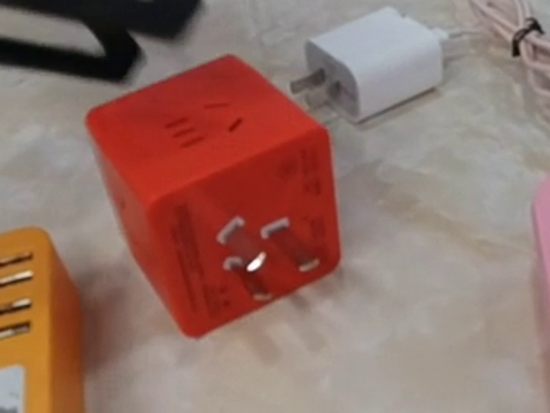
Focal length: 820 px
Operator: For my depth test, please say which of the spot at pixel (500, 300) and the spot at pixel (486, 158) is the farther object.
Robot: The spot at pixel (486, 158)
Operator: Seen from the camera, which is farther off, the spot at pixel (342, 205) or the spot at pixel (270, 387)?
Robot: The spot at pixel (342, 205)
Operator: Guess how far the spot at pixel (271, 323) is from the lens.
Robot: About 0.262 m
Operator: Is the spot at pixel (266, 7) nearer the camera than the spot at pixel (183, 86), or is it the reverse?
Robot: The spot at pixel (183, 86)
